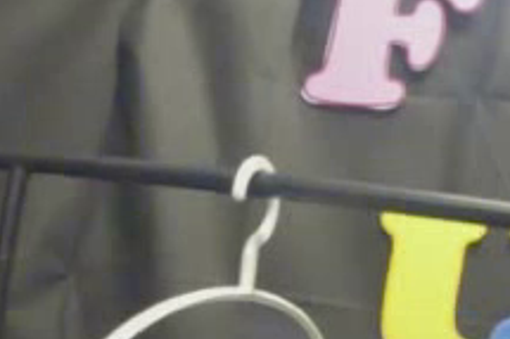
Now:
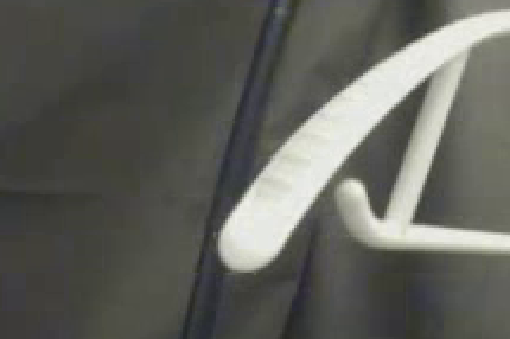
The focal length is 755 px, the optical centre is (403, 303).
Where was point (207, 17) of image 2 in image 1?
out of view
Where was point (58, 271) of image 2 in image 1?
out of view
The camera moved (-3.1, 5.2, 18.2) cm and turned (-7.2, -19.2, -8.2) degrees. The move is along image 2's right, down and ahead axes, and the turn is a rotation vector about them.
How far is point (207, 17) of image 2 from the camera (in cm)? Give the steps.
Same point in image 1: out of view, so can't triangulate
Estimated depth ~ 88.3 cm
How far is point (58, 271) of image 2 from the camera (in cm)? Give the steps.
Same point in image 1: out of view, so can't triangulate
Estimated depth ~ 81.2 cm
